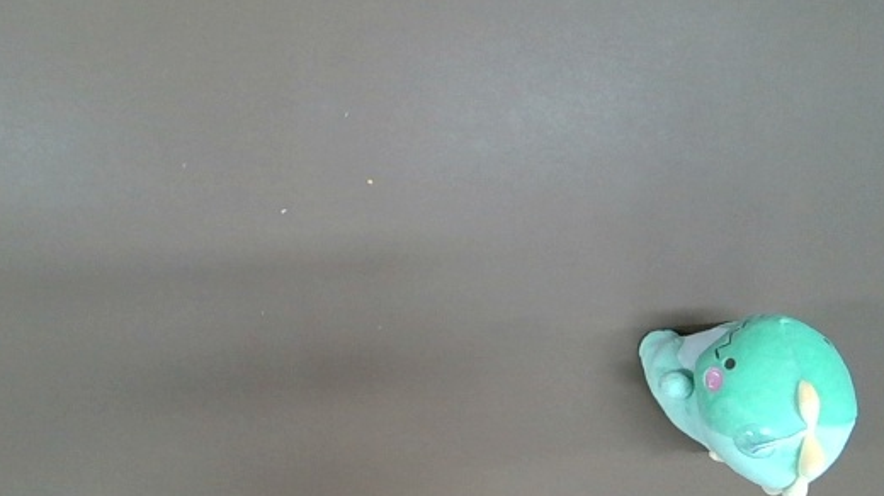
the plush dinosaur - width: 0.139 meters
